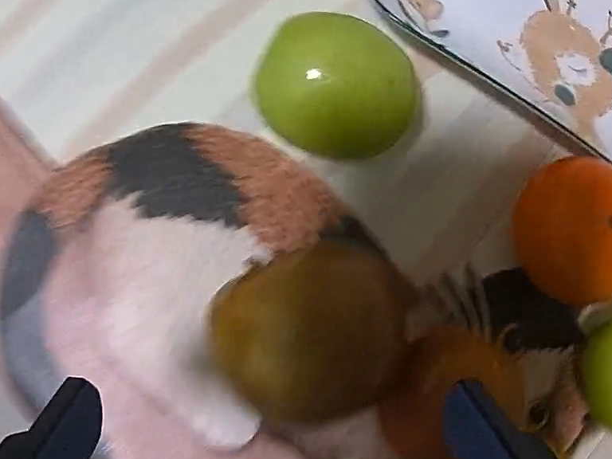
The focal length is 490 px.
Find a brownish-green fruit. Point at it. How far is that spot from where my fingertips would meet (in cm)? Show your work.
Where the fingertips would meet: at (269, 373), depth ≈ 13.1 cm
Brownish-green fruit: at (311, 331), depth ≈ 13.9 cm
Forward = object depth − fingertip depth = 13.9 − 13.1 = 0.8 cm
Right of the fingertips ≈ 1.2 cm
Down from the fingertips ≈ -1.0 cm
Distance = √(forward² + right² + down²) = √(0.8² + 1.2² + (-1.0)²) = 1.8 cm
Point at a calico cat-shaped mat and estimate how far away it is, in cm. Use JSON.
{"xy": [180, 216], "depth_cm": 19.5}
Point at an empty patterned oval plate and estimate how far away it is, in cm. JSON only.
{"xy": [547, 17], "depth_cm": 20.5}
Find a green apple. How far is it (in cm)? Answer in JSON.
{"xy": [335, 86], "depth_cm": 15.6}
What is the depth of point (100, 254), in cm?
19.2
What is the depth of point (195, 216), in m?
0.20
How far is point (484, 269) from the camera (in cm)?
19.9
